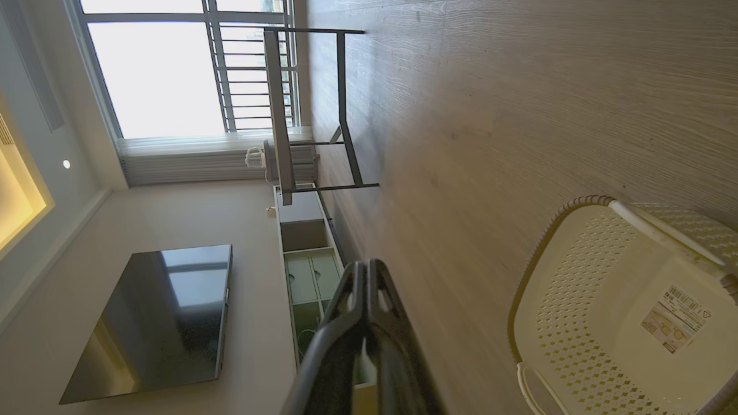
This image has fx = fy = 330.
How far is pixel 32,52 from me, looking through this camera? Maybe 2.45 m.
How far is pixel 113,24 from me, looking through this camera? Maybe 2.90 m.
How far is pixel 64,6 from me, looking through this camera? Maybe 2.54 m.
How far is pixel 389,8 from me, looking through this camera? Maybe 1.30 m.
